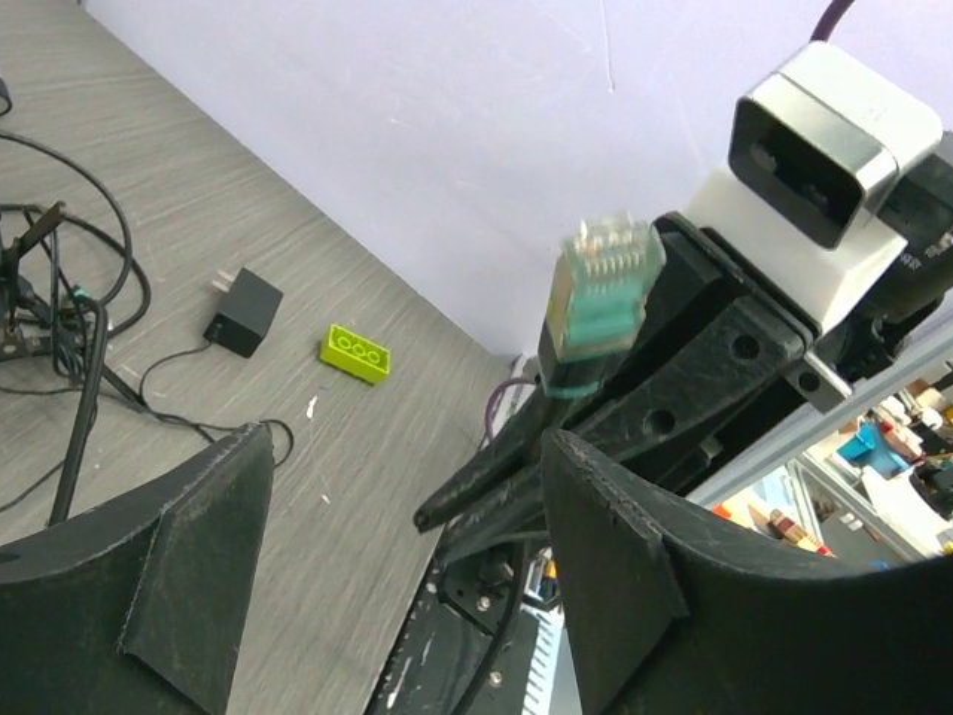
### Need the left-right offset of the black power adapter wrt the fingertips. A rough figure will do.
left: 0.14 m

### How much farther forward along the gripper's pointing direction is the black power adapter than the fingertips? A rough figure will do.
0.28 m

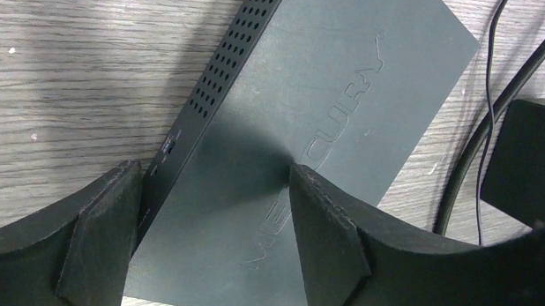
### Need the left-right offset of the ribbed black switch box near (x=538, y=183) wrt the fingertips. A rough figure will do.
right: 0.19 m

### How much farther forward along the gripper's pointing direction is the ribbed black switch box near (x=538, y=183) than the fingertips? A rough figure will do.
0.03 m

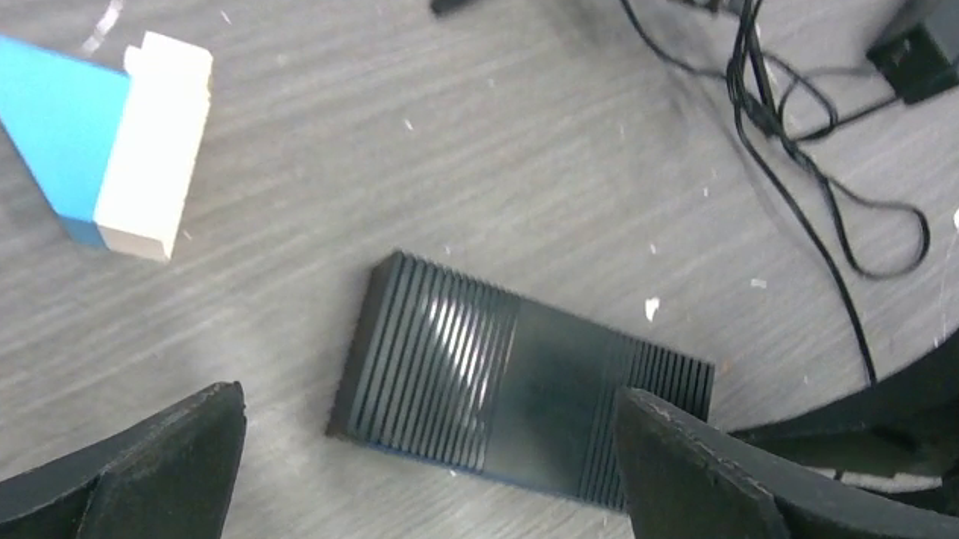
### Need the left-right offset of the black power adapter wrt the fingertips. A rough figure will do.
right: 0.26 m

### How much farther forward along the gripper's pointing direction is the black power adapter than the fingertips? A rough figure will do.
0.25 m

